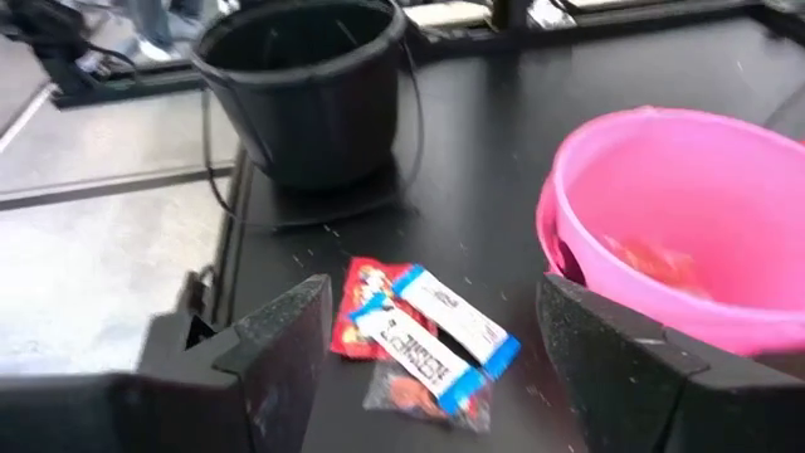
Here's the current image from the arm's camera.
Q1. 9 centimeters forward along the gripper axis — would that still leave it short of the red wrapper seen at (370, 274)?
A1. Yes

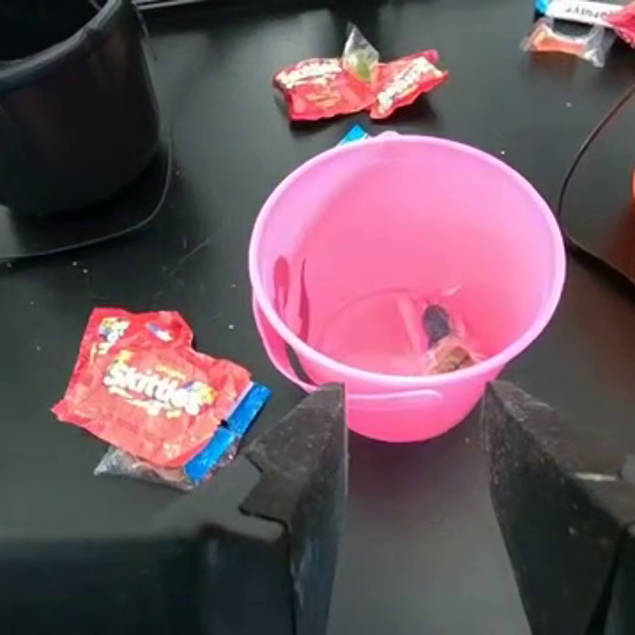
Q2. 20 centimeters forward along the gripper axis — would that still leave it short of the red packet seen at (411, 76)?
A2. Yes

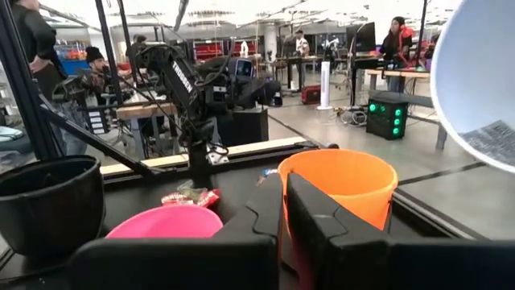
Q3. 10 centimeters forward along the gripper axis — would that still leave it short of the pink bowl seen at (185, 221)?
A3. Yes

